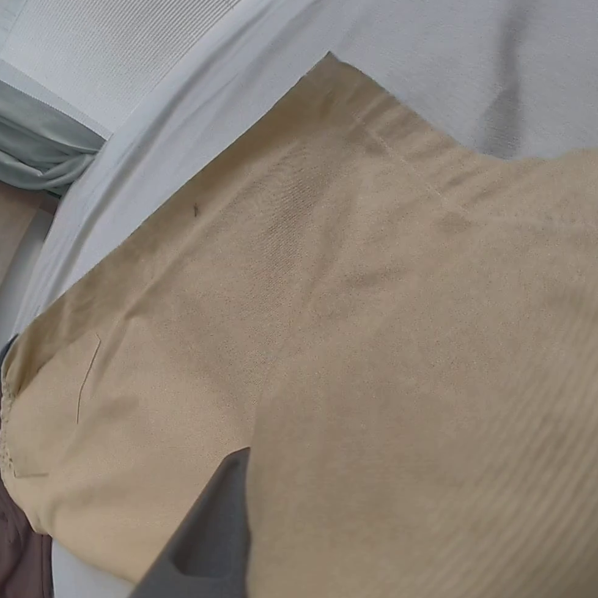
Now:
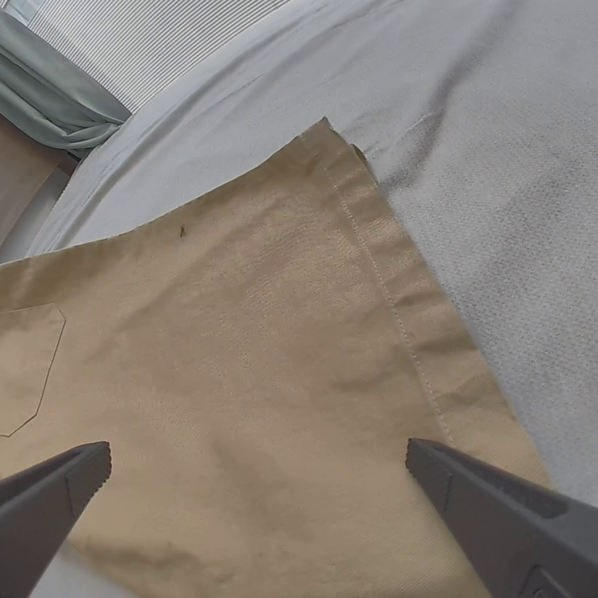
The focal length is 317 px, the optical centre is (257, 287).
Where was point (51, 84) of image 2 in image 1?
[18, 125]
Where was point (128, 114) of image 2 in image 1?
[102, 140]
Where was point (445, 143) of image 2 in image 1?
[540, 129]
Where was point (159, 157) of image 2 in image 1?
[139, 186]
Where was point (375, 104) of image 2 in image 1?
[410, 81]
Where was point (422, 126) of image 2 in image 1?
[494, 106]
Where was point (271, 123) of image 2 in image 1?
hidden
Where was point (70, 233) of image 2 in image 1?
[59, 284]
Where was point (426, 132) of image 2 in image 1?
[505, 114]
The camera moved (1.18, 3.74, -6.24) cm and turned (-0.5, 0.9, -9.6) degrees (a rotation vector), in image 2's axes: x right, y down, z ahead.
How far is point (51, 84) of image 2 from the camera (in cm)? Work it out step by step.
Same point in image 1: (18, 125)
Lens distortion: too large to triangulate
Depth ≈ 93.7 cm
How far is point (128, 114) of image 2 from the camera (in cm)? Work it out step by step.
Same point in image 1: (102, 140)
Lens distortion: too large to triangulate
Depth ≈ 115.8 cm
